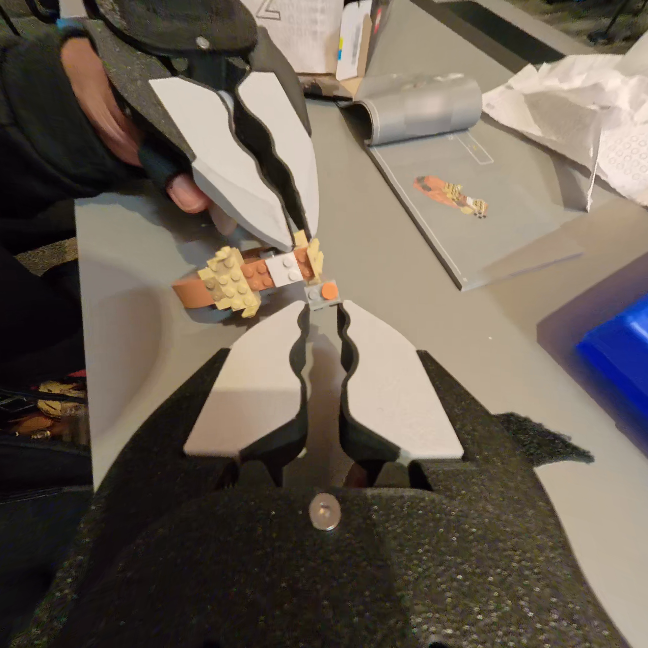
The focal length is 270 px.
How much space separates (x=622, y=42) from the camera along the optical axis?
8.674ft

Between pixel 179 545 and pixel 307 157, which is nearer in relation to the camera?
pixel 179 545

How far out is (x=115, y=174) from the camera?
0.211 meters

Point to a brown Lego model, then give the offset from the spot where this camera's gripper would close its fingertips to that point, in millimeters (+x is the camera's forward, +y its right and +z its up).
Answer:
[259,271], offset (-2, -34, 18)

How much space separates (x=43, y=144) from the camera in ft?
0.611

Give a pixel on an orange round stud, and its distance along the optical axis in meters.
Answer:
(328, 292), 0.133 meters

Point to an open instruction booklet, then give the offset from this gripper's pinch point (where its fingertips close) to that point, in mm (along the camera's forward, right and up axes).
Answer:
(456, 196), offset (116, 126, 112)

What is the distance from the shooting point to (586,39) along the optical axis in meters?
2.618

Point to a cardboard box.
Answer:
(301,35)

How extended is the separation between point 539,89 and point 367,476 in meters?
0.450

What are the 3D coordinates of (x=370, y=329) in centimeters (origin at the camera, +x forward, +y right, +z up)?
(10.5, 1.8, -0.2)

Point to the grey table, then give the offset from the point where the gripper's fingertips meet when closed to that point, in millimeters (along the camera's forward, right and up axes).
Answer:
(385,245), offset (87, 53, 57)

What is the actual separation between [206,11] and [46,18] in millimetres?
2526

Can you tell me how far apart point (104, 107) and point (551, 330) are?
32.7 centimetres

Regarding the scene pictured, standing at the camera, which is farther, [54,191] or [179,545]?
[54,191]

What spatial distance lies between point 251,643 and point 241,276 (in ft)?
0.420

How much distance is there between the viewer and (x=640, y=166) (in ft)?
0.883

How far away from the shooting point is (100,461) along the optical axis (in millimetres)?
151

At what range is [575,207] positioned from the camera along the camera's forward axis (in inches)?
10.46

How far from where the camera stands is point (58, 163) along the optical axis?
0.640 feet

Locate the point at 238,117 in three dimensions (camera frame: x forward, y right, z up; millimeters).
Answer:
(142, -45, 108)

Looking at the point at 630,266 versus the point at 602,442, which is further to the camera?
the point at 630,266
